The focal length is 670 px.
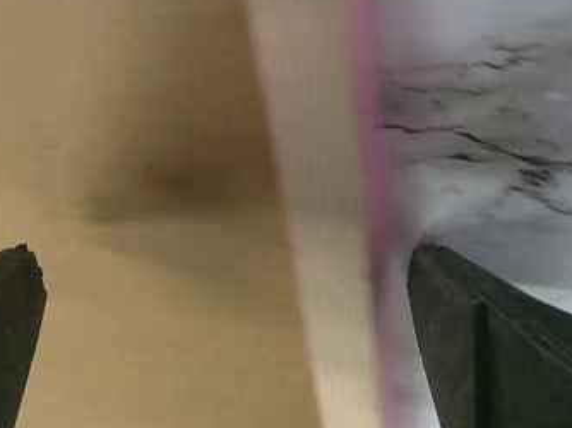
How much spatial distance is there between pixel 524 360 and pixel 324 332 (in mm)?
73

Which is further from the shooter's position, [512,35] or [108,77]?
[108,77]

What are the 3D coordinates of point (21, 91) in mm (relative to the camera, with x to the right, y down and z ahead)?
(-61, -28, 152)

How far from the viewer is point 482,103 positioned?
12.4cm

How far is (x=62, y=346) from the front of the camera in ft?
0.71

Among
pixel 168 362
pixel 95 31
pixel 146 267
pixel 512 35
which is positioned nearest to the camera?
pixel 512 35

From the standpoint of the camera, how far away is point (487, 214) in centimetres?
14.0

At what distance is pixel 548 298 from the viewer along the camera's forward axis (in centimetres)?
15.1

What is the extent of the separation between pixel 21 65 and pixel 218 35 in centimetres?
5.1

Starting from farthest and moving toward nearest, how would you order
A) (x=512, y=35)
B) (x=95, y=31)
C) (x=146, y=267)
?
(x=146, y=267)
(x=95, y=31)
(x=512, y=35)

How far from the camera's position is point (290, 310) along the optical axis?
0.17 m

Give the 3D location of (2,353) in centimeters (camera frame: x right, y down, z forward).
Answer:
(-5.2, 2.6, 12.3)

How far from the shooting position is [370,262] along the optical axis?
0.15 meters

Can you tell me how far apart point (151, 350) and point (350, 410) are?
6.2cm

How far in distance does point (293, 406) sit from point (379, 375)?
1.56 inches

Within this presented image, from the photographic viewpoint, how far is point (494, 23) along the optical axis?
113 mm

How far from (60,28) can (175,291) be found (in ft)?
0.25

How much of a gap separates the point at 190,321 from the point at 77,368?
0.197 feet

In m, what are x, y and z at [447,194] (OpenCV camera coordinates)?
(0.033, -0.004, 0.140)

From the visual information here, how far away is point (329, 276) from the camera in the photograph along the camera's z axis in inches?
5.87

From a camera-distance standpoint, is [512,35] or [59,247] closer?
[512,35]

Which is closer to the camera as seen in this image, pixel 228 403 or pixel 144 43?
pixel 144 43

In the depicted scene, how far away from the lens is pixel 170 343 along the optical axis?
19.7 centimetres
